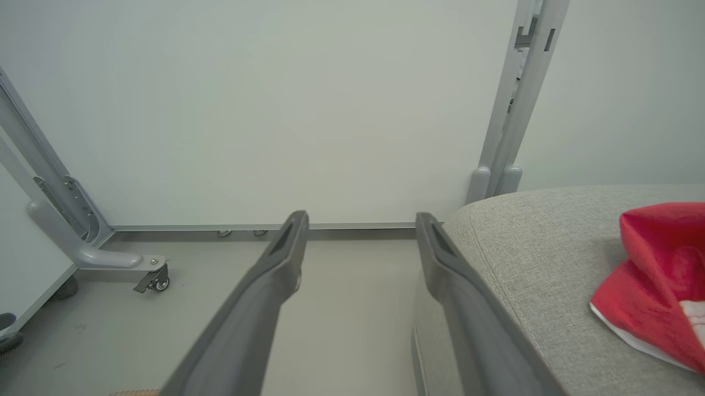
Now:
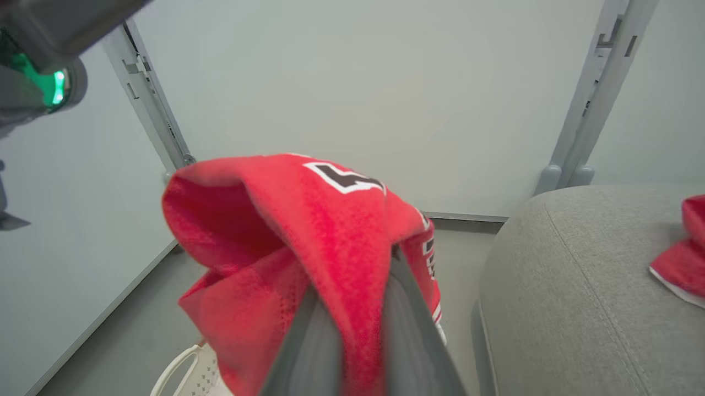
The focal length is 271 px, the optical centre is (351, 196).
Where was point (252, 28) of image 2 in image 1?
[124, 16]
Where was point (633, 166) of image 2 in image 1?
[557, 164]
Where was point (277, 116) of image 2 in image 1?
[172, 123]
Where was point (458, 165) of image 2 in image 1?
[387, 171]
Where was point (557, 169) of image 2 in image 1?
[486, 170]
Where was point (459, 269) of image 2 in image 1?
[396, 282]
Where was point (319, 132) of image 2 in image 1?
[227, 141]
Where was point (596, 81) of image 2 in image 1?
[517, 79]
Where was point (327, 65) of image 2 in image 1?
[224, 61]
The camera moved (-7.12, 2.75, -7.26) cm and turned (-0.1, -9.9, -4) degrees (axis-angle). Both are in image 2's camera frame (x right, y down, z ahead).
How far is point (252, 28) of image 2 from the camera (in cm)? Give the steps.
Same point in image 1: (124, 16)
Lens distortion: too large to triangulate
Depth by eye: about 56.1 cm
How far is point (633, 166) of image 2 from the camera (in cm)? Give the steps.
Same point in image 1: (557, 164)
Lens distortion: too large to triangulate
Depth by eye: about 56.3 cm
